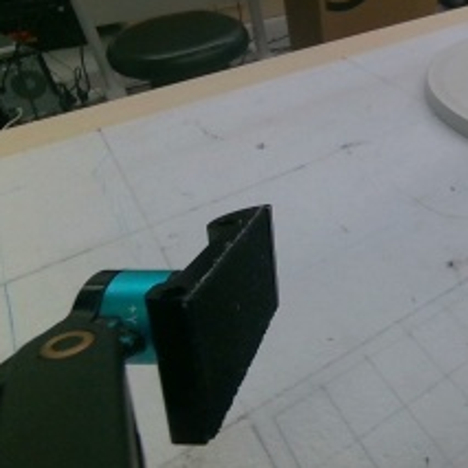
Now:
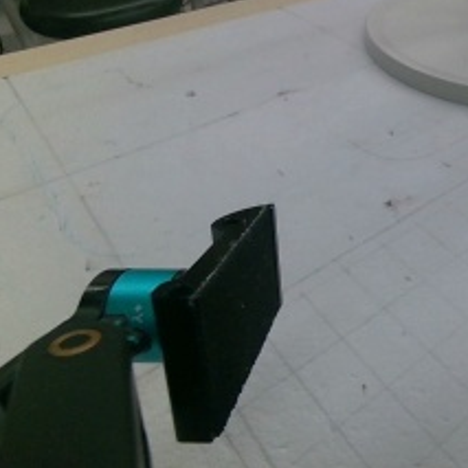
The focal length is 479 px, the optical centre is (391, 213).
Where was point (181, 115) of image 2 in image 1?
[252, 167]
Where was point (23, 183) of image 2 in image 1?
[111, 233]
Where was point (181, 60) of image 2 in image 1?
[252, 112]
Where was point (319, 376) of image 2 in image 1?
[383, 446]
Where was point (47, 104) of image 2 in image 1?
[133, 155]
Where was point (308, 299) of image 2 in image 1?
[372, 363]
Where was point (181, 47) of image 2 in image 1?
[252, 98]
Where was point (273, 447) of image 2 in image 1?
out of view
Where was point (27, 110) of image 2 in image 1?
[116, 161]
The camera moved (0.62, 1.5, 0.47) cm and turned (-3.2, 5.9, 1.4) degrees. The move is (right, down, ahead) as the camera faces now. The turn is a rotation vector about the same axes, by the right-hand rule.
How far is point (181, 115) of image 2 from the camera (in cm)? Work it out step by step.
Same point in image 1: (252, 167)
Lens distortion: small
Without the rotation = (252, 167) rotated by (3.2, -5.9, -1.4) degrees = (194, 142)
Disparity in y = 142 − 115 = 27 px
Pixels from centre = 142 − 213 = -71 px
Depth = (focal length × move down − pixels from centre × move ahead) ÷ disparity = (479 × 1.5 − (-71) × 0.47) ÷ 27 = (718.5 − (-33.37)) ÷ 27 = 751.87 ÷ 27 = 27.8 cm
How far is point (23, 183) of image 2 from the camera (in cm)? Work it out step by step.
Same point in image 1: (111, 233)
Lens distortion: too large to triangulate
Depth ≈ 22.4 cm
